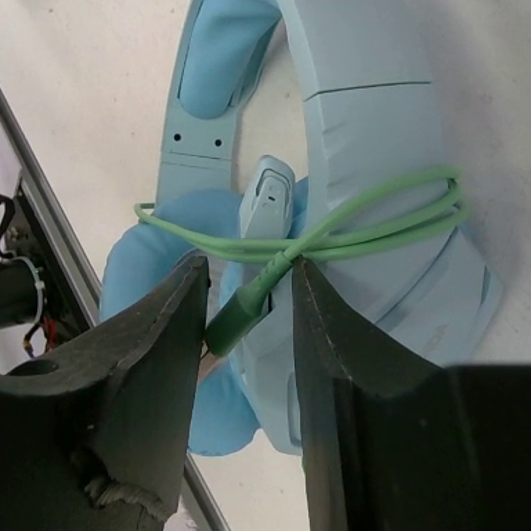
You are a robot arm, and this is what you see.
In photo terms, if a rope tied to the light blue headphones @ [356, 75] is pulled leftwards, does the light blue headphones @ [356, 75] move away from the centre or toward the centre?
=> toward the centre
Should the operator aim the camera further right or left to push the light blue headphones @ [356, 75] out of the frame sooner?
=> left
